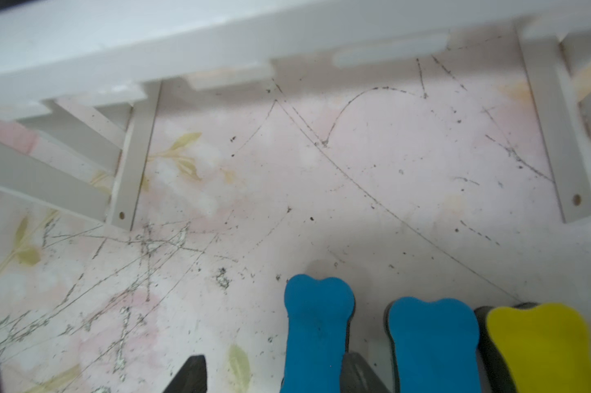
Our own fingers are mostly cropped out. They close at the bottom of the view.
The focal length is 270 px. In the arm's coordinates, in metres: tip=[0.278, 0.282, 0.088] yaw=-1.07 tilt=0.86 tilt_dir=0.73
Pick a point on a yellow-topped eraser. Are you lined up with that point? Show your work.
Yellow-topped eraser: at (549, 376)
Going straight down, the gripper lands at: (298, 355)
Error right in the image: about 0.105 m
Error up in the image: about -0.005 m
Image right, in the arm's axes = (cos(yaw), sin(yaw)) = (cos(-1.07), sin(-1.07)) = (0.480, -0.877)
Image up, in the arm's axes = (-sin(yaw), cos(yaw)) = (0.877, 0.480)
Move = error right * image right + error up * image up = 0.105 * (0.480, -0.877) + (-0.005) * (0.877, 0.480) = (0.046, -0.094) m
Target = tip + move = (0.278, 0.282) + (0.046, -0.094) = (0.324, 0.188) m
Length of the move = sqrt(0.046^2 + (-0.094)^2) = 0.105 m
Lined up (within 0.02 m)? 0.105 >= 0.02, so no
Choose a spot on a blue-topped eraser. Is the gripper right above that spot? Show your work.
Blue-topped eraser: at (315, 354)
Going straight down, the gripper lands at: (298, 355)
Error right in the image: about 0.009 m
Error up in the image: about 0.001 m
Image right, in the arm's axes = (cos(yaw), sin(yaw)) = (cos(-1.07), sin(-1.07)) = (0.480, -0.877)
Image up, in the arm's axes = (-sin(yaw), cos(yaw)) = (0.877, 0.480)
Move = error right * image right + error up * image up = 0.009 * (0.480, -0.877) + 0.001 * (0.877, 0.480) = (0.005, -0.007) m
Target = tip + move = (0.278, 0.282) + (0.005, -0.007) = (0.283, 0.275) m
Length of the move = sqrt(0.005^2 + (-0.007)^2) = 0.009 m
Lined up (within 0.02 m)? 0.009 < 0.02, so yes
